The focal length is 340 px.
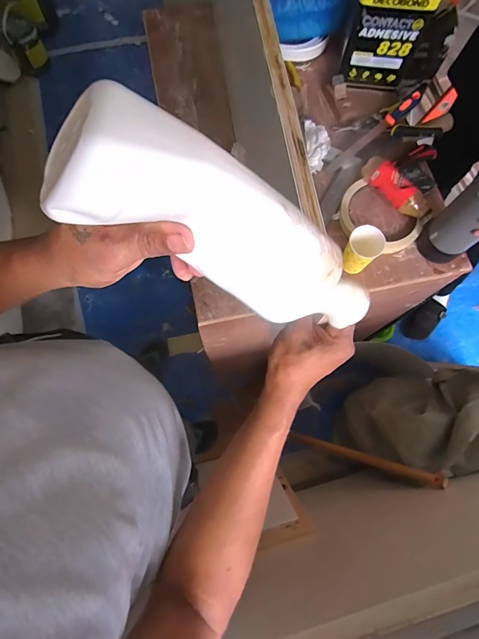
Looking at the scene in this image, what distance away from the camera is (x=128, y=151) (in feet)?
0.475

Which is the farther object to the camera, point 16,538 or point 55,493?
point 55,493

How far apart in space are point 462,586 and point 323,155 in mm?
825

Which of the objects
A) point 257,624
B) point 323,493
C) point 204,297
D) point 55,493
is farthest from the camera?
point 323,493

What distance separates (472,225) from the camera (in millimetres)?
615

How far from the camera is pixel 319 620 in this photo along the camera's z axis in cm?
45.3

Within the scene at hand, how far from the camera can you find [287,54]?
2.928ft

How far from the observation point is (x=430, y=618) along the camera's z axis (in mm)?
447

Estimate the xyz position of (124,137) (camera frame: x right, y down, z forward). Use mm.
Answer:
(-47, -75, 142)

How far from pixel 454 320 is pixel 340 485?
930mm

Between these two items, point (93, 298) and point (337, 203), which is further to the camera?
point (93, 298)

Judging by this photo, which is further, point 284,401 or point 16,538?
point 284,401

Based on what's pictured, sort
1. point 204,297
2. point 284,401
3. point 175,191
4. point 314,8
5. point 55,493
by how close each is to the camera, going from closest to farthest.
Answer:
point 175,191 < point 55,493 < point 284,401 < point 204,297 < point 314,8

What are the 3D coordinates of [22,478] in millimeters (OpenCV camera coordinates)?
(-132, 97, 209)

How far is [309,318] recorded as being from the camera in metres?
0.358

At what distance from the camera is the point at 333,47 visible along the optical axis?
0.879 meters

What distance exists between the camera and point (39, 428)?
0.246 metres

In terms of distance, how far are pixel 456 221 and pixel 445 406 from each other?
488 mm

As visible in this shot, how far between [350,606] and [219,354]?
2.073 feet

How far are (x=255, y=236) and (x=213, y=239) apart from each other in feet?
0.106

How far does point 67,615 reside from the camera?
179 mm

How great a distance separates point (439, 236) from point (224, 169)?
66.8cm

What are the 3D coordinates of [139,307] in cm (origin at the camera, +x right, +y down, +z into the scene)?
(-45.7, -5.6, 156.7)
